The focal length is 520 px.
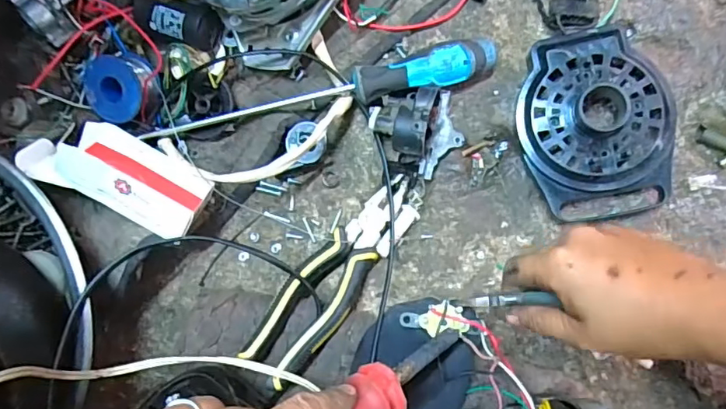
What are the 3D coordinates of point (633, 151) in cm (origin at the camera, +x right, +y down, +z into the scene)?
(19.9, -3.9, 38.6)

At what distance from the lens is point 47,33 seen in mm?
431

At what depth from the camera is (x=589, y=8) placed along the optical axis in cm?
40.3

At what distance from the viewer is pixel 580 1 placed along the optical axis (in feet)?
1.331

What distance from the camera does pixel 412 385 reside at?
0.364m

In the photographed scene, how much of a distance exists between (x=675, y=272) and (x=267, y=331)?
28.1 centimetres

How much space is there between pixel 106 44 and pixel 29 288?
219mm

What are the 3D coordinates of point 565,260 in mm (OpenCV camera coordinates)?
(116, 32, 300)

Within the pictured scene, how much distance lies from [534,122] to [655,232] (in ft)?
0.432

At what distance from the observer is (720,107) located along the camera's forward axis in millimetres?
405

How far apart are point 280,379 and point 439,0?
0.326 meters

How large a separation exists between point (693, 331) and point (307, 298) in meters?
0.272

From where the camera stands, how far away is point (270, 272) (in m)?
0.456

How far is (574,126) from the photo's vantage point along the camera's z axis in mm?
390

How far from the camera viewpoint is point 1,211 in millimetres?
408

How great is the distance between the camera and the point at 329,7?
40.2 cm

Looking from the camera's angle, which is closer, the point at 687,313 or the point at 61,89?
the point at 687,313

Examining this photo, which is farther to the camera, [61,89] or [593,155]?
[61,89]

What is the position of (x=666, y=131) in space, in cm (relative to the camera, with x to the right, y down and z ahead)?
(22.5, -5.4, 38.8)

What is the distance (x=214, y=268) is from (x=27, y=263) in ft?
0.460

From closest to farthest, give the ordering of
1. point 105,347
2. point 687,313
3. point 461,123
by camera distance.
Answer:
point 687,313
point 461,123
point 105,347

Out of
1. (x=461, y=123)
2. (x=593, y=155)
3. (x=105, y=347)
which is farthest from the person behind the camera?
(x=105, y=347)

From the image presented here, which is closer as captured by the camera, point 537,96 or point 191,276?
point 537,96
